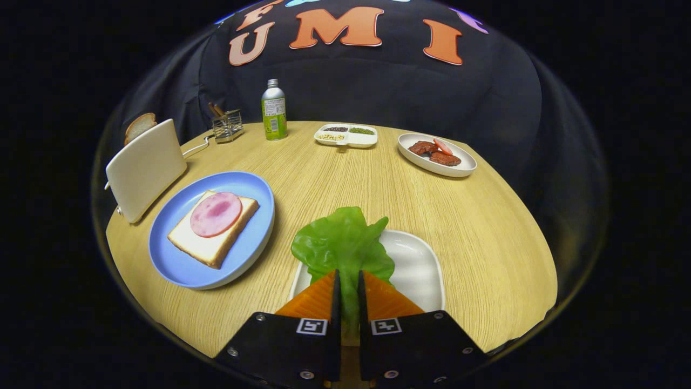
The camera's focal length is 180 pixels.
Does point column 253, row 230 appear deeper in the image than point column 451, row 232?
1) Yes 2) No
Answer: 2
the depth at point column 277, row 128?
1) 40.3 cm 2) 18.4 cm 3) 27.3 cm 4) 59.7 cm
Answer: 1
What is the depth value of point column 481, row 260?
1) 17.2 cm 2) 10.0 cm
Answer: 1
Point column 289, row 156 closer than point column 405, row 239?
1) Yes 2) No
Answer: 2
How far away from the viewer does point column 419, row 151 sit?
1) 20.1 cm 2) 11.0 cm 3) 6.1 cm 4) 36.7 cm
Answer: 4
